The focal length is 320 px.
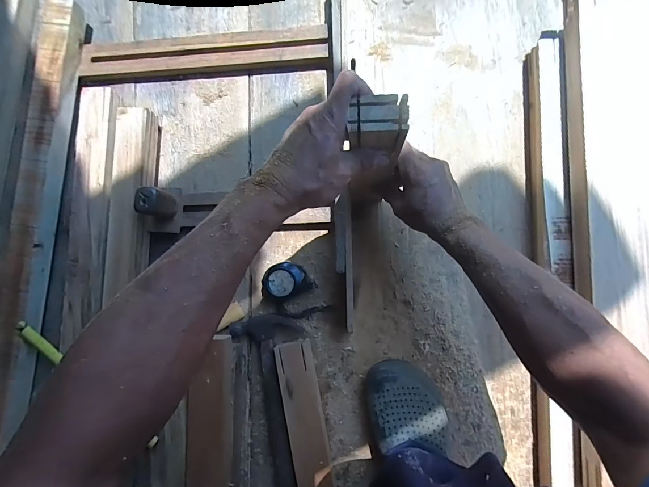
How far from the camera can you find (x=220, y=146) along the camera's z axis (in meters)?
0.557

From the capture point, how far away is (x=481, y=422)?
48.2cm

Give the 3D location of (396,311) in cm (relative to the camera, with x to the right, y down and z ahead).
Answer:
(11.3, 10.6, 50.6)

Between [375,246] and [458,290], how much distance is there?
0.145 metres

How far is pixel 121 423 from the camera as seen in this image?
0.191 metres

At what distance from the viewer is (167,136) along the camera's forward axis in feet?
1.856

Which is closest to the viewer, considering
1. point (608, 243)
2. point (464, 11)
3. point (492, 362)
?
point (608, 243)

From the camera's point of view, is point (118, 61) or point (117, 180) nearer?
point (117, 180)

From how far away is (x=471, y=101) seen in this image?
1.726ft

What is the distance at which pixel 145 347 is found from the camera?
20.4 cm

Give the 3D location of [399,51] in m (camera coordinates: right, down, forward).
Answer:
(0.127, -0.325, 0.547)

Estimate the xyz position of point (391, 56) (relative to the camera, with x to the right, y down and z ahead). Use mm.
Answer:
(113, -317, 548)

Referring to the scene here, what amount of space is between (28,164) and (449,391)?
29.83 inches

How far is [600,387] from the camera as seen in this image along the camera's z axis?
0.258 metres

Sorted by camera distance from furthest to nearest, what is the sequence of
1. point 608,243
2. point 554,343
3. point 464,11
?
point 464,11 → point 608,243 → point 554,343

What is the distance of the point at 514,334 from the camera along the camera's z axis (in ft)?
1.057

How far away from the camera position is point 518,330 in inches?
12.51

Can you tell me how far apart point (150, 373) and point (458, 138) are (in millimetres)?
521

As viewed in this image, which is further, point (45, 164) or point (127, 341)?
point (45, 164)

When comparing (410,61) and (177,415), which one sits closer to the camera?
(177,415)

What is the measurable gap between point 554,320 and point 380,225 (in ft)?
0.897

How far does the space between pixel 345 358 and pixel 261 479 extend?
0.761 ft

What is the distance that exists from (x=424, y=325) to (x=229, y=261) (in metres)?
0.360
